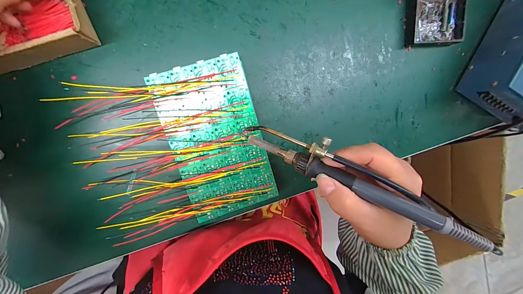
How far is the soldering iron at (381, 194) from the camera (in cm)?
18.8
